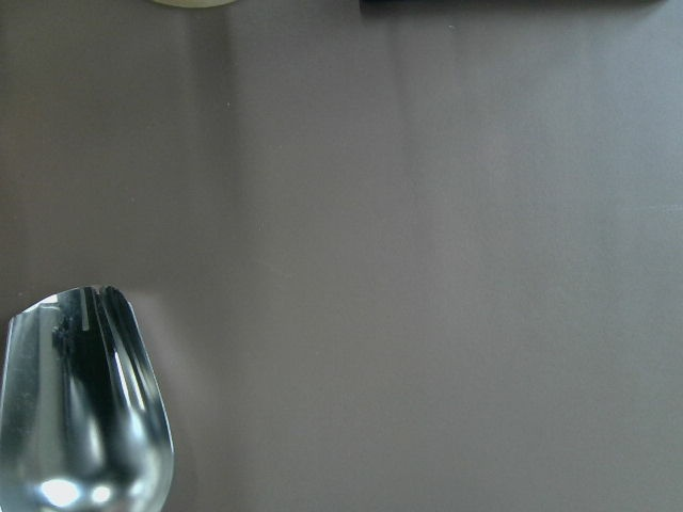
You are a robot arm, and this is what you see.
I want to know how far the point at (469, 261) is from the camera. In centimetres, please. Number only. 31.2
What's the 3D distance the point at (477, 482) to the point at (497, 187) in centimetres? Number only. 18.9
Say the depth of the point at (52, 277). In centimetres, please. Number only. 29.9
What's the range from the camera to the point at (497, 187) in centimetres? Number only. 31.2
The point at (52, 277) is how far from the point at (520, 417) in centimetres? Number only. 30.3
